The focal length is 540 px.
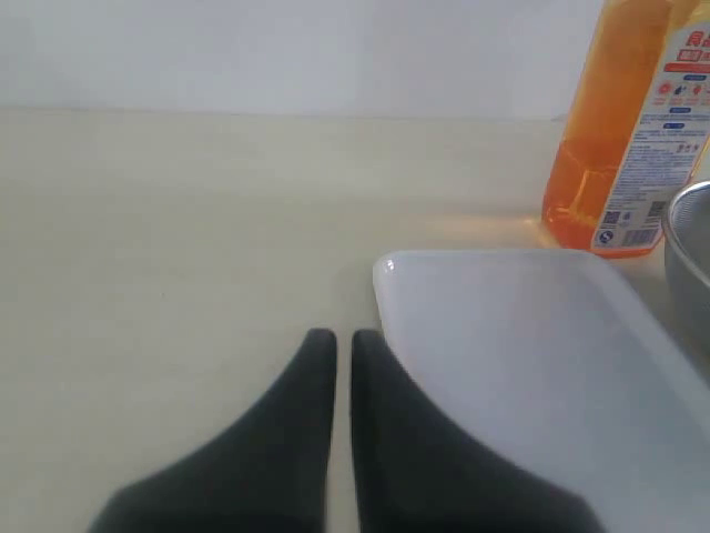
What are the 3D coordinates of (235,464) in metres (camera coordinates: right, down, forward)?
(-0.014, 0.026, 0.064)

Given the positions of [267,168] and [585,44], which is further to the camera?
[585,44]

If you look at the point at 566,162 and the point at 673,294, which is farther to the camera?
the point at 566,162

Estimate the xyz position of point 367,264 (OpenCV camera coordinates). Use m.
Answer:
(0.013, 0.019, 0.457)

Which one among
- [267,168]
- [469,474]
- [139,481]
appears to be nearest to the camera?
[469,474]

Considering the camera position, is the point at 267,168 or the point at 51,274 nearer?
the point at 51,274

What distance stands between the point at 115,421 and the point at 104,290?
5.01 inches

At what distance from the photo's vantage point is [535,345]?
1.258 ft

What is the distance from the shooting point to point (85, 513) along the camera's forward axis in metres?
0.274

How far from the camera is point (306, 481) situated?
0.195 ft

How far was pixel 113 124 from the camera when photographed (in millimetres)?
679

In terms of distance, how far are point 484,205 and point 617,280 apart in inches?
5.80

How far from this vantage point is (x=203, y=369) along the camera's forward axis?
0.355 meters

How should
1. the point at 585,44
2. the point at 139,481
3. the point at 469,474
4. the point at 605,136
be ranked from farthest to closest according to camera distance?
the point at 585,44 → the point at 605,136 → the point at 139,481 → the point at 469,474

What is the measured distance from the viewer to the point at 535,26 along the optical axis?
67.5 centimetres

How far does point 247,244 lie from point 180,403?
17.1 centimetres

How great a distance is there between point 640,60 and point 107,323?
0.407 meters

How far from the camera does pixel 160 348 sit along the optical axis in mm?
369

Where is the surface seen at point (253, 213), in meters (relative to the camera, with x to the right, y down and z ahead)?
(-0.094, -0.027, 0.517)

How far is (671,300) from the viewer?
43.3 centimetres

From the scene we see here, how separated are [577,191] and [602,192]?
22 millimetres

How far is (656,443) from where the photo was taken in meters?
0.320

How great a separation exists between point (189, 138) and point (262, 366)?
387 mm
